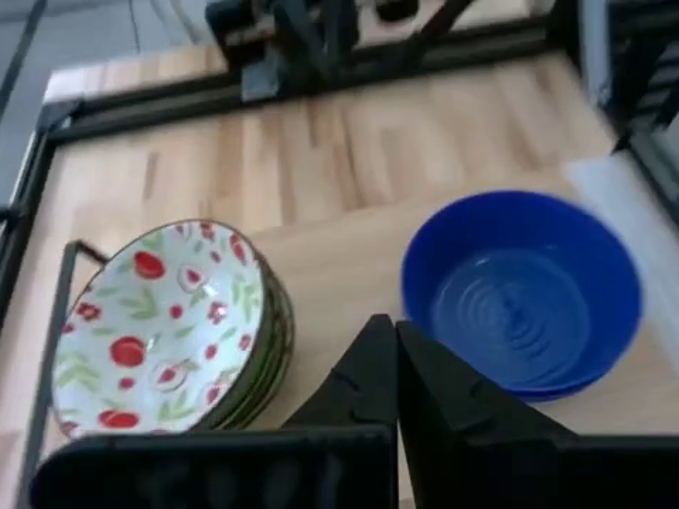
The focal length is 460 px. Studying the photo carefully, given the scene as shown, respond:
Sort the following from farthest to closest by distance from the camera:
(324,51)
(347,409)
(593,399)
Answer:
(324,51) → (593,399) → (347,409)

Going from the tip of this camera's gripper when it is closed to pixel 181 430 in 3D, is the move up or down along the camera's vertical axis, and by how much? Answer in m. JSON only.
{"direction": "down", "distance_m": 0.073}

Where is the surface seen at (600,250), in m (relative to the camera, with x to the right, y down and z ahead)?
(0.151, -0.002, 0.257)

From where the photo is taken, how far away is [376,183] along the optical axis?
463 mm

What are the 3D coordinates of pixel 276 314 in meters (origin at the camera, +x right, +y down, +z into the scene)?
(-0.036, 0.034, 0.263)

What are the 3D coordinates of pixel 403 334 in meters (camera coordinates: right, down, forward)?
(0.013, 0.016, 0.094)

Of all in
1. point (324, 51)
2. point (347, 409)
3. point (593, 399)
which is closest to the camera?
point (347, 409)

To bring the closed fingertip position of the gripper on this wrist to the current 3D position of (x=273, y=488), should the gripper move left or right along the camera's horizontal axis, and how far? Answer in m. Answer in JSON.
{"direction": "left", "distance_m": 0.020}

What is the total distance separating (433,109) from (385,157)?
8.8 cm

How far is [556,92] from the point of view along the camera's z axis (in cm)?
49.2

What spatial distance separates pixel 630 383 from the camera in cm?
25.2

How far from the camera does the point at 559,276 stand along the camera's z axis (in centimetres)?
27.8

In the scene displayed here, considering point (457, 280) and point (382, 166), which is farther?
point (382, 166)

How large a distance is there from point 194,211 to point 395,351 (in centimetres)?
43.3

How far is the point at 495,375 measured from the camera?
0.825ft

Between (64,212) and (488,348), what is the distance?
0.471 m

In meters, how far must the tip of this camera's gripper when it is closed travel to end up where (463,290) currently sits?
0.183

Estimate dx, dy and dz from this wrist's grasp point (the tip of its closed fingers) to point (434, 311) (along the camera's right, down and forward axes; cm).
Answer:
(4.3, 1.4, 16.3)

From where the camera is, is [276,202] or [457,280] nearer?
[457,280]

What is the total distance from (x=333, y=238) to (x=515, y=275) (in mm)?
140

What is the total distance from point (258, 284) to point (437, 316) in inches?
4.23

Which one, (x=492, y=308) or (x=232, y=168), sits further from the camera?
(x=232, y=168)

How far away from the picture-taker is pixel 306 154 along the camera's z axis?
1.641 ft

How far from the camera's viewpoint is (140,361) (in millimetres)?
277

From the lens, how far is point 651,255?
30.1 centimetres

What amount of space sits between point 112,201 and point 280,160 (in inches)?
7.46

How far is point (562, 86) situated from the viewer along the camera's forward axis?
1.627 feet
